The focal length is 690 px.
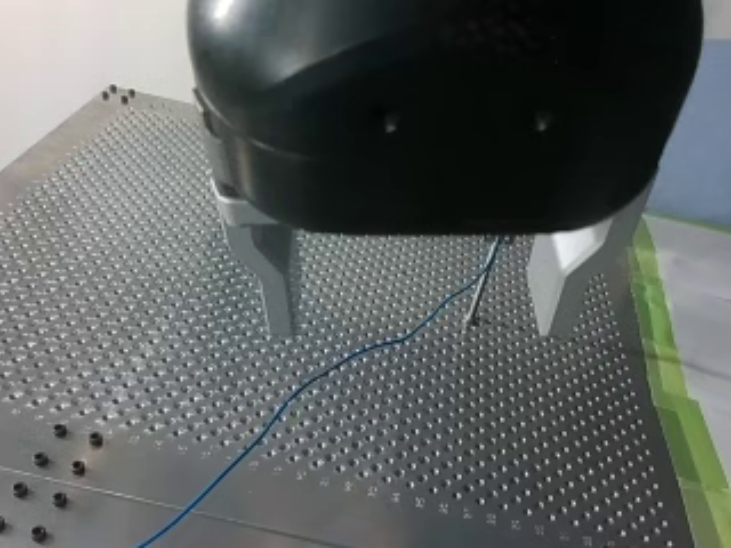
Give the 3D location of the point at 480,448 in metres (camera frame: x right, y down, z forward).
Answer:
(0.104, 0.158, 0.622)

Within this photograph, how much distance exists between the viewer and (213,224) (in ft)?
2.767

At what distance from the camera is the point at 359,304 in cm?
76.4

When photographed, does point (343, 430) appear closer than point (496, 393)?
Yes

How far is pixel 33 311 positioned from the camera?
666 mm

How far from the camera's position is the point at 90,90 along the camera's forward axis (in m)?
1.643

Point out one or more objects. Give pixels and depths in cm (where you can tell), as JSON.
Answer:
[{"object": "thin post", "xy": [474, 309], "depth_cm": 77.1}, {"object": "cable", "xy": [330, 371]}, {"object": "plate", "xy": [42, 297], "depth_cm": 68.4}]

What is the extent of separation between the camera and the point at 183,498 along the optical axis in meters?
0.528

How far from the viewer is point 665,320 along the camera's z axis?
845mm

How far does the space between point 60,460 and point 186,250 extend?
1.018 ft

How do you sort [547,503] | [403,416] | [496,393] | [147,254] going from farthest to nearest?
[147,254] → [496,393] → [403,416] → [547,503]

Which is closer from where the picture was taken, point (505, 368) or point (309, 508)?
point (309, 508)

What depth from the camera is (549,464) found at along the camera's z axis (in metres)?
0.621

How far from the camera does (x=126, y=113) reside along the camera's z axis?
104.9 cm

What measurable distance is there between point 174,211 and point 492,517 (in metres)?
0.524

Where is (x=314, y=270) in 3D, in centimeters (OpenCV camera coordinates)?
(-6.0, -0.4, 80.3)

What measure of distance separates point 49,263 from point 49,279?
2.8 cm

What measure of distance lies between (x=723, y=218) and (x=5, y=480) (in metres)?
1.148
